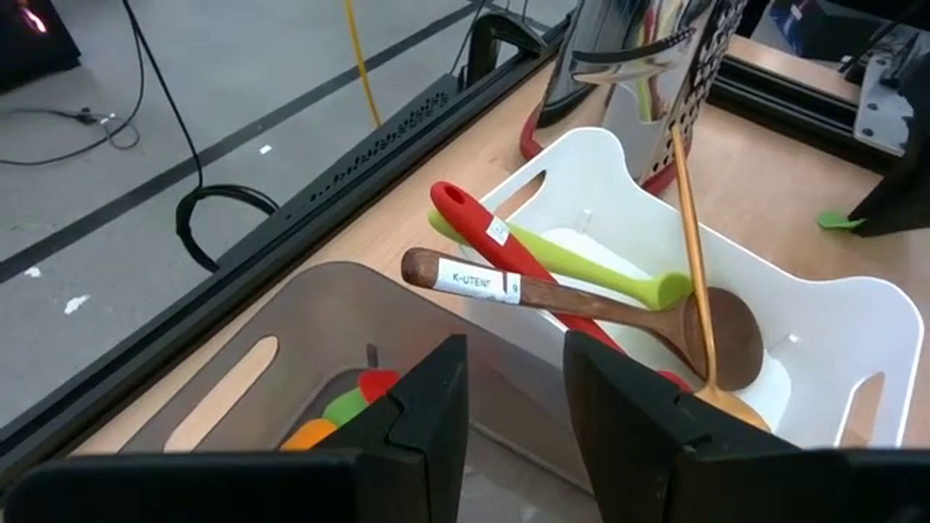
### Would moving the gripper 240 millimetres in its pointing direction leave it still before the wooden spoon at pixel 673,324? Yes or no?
No.

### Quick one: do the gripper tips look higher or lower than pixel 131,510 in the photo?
Higher.

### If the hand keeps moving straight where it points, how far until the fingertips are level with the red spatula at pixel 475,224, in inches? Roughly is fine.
Roughly 4 inches.

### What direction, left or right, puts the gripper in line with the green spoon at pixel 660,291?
Right.

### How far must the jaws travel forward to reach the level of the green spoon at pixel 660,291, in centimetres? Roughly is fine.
Roughly 14 centimetres.

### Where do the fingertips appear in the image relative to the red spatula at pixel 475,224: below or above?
Below.

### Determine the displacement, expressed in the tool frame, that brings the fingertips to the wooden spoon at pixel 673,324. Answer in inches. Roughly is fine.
Right 4 inches / down 2 inches / forward 5 inches.

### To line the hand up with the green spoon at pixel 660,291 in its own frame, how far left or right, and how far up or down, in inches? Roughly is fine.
Right 4 inches / down 2 inches.

